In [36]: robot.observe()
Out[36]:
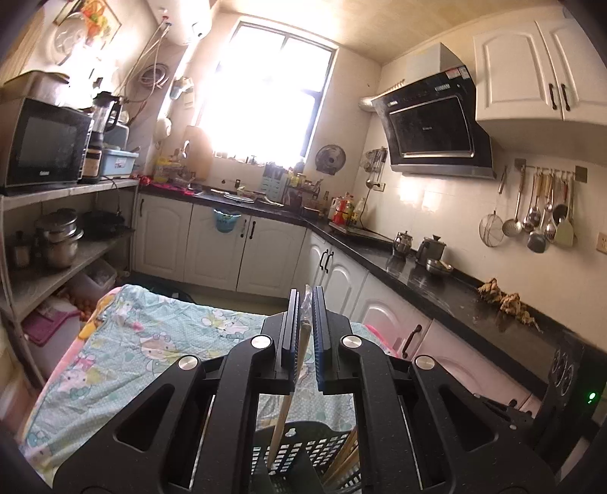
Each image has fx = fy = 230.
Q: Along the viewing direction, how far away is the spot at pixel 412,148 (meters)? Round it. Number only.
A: 1.4
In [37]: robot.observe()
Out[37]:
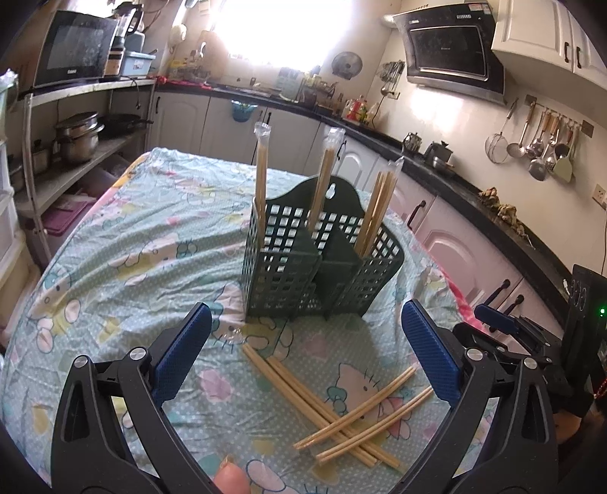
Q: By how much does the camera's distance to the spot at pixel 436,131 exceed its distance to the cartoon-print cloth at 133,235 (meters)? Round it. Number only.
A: 0.9
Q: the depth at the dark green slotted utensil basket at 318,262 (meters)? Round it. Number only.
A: 0.2
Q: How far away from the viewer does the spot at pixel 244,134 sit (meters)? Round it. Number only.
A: 1.5
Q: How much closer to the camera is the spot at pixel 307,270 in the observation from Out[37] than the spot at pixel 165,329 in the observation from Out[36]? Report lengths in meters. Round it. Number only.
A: 0.2
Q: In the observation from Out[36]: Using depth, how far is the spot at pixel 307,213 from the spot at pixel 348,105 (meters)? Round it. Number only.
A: 1.3
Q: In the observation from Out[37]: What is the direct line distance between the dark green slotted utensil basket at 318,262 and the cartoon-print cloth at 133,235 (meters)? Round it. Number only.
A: 0.3
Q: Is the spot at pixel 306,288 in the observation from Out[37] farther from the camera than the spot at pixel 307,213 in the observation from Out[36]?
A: no
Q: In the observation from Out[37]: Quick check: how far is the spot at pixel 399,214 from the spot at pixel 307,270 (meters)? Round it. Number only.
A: 0.7
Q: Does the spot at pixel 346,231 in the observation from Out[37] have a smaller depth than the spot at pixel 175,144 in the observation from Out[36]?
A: yes
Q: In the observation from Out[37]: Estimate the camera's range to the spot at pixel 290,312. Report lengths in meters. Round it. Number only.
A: 0.3
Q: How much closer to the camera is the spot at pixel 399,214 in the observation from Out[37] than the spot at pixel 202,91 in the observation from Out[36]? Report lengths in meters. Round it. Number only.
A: 0.9
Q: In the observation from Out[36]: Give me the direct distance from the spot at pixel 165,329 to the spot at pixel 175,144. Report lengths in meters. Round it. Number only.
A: 1.9
